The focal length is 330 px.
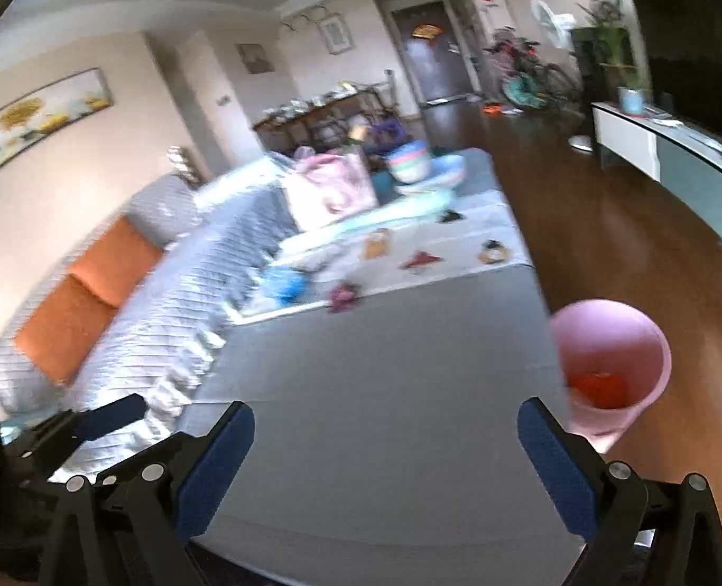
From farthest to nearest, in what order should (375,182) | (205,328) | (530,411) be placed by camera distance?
(205,328)
(375,182)
(530,411)

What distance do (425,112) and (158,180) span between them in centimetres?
421.3

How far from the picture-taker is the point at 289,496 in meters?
0.312

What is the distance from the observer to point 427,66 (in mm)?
4623

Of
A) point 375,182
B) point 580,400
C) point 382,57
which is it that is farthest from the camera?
point 382,57

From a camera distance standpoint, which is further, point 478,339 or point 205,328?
point 205,328

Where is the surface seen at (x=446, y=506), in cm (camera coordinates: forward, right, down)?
(24.6, 7.6, 19.7)

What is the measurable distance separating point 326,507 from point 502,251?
0.458 m

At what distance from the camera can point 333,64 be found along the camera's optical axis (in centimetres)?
392.1

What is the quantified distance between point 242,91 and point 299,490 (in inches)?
153.75

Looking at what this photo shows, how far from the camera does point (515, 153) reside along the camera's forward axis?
196.3 centimetres

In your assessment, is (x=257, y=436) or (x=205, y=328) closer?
(x=257, y=436)

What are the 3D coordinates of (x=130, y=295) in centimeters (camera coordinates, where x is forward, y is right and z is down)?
(133.9, -116.3, -0.8)

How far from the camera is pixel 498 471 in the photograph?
0.251m

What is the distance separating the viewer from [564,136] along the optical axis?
6.470 ft

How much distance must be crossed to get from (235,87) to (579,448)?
394.9cm

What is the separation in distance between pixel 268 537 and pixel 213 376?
0.344 m

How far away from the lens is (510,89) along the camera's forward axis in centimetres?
268.7

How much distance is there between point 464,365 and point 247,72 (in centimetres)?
417.5

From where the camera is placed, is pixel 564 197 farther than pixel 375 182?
Yes

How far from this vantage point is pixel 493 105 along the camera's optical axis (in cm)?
325.1

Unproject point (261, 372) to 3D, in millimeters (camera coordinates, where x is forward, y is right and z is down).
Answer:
(505, -164, 128)

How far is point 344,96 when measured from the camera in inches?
121.32
